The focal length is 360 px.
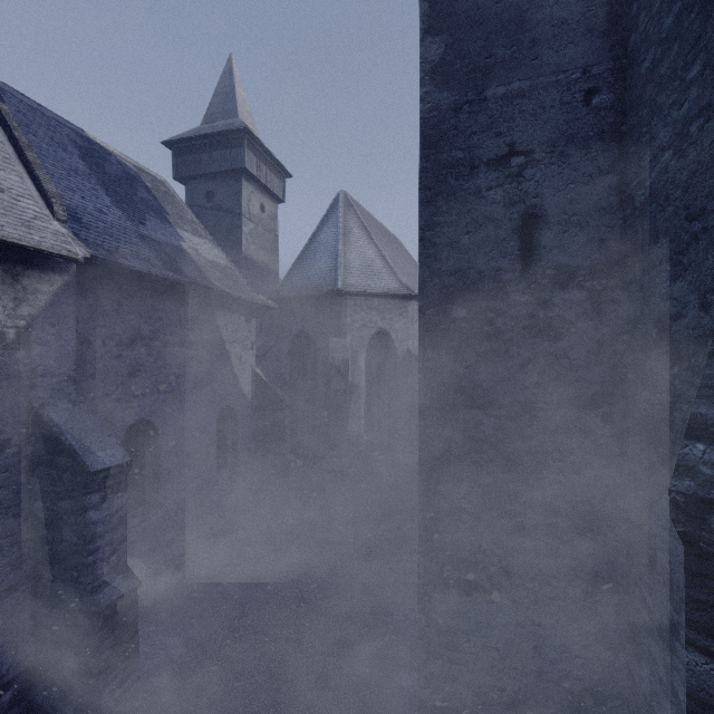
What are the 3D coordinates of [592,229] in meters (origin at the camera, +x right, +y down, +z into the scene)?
(2.87, -1.56, 4.35)

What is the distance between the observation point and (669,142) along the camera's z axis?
3326 millimetres

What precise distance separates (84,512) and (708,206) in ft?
25.2

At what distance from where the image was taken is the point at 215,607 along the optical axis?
7.91 meters

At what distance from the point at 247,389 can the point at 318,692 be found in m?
7.74

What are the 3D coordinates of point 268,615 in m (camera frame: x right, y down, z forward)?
(-1.82, 5.31, 7.34)

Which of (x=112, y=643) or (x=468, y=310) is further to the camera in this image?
(x=112, y=643)

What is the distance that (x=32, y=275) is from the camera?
5387 mm

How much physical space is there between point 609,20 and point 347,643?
393 inches

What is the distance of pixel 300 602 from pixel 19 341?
23.2 ft

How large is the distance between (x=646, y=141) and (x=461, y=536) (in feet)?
16.5

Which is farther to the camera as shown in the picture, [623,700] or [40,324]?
[40,324]

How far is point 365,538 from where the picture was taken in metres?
9.77

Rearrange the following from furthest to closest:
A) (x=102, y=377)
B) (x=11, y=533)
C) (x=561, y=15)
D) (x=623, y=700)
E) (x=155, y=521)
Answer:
1. (x=155, y=521)
2. (x=102, y=377)
3. (x=11, y=533)
4. (x=561, y=15)
5. (x=623, y=700)

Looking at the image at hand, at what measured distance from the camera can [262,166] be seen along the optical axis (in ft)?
55.3

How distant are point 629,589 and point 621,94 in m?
5.86

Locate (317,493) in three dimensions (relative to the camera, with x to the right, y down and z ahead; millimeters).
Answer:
(-1310, 4519, 11805)

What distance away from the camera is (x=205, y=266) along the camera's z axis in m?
10.1

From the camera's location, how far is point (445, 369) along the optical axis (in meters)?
4.80

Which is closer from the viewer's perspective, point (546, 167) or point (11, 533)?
point (546, 167)

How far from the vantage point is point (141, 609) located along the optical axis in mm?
7598

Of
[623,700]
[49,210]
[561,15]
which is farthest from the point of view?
[49,210]

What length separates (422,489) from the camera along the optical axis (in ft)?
15.9
